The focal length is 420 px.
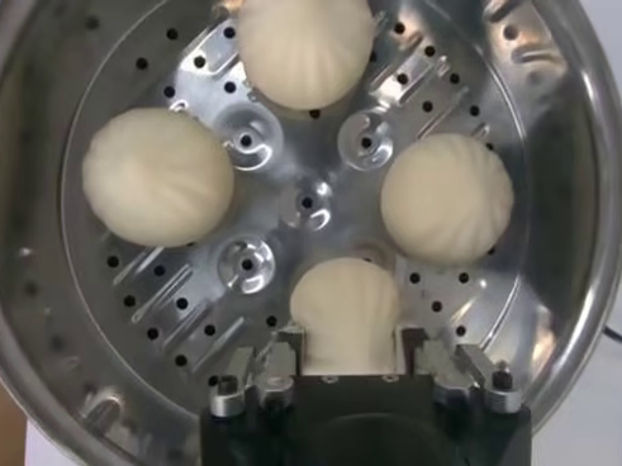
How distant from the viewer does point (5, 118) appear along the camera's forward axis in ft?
0.64

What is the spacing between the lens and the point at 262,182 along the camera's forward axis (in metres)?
0.25

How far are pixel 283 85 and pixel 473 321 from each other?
0.18 metres

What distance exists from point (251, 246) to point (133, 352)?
91 millimetres

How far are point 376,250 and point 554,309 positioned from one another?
0.10 meters

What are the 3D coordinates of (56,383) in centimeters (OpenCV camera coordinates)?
(-11.2, 6.6, 18.9)

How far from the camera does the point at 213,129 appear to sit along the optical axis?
24.9cm

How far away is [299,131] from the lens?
0.25m

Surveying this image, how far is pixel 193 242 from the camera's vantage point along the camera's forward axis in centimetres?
25.0

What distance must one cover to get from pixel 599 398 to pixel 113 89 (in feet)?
1.56

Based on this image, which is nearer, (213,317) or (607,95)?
(607,95)

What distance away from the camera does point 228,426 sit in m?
0.14

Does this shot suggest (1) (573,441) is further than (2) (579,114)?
Yes

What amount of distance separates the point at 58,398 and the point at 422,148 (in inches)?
8.20

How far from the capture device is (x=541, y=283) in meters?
0.21

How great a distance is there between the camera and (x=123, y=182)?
0.678ft

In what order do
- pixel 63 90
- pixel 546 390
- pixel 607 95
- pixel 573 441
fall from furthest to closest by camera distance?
pixel 573 441 > pixel 63 90 > pixel 546 390 > pixel 607 95

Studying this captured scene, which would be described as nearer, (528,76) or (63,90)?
(528,76)

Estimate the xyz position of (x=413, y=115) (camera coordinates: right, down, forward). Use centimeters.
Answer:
(6.0, -6.9, 24.4)

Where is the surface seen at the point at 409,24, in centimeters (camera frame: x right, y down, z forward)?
(5.7, -12.0, 24.0)

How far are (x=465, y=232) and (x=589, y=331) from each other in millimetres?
70

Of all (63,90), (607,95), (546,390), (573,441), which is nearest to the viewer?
(607,95)

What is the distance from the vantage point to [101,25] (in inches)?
8.99
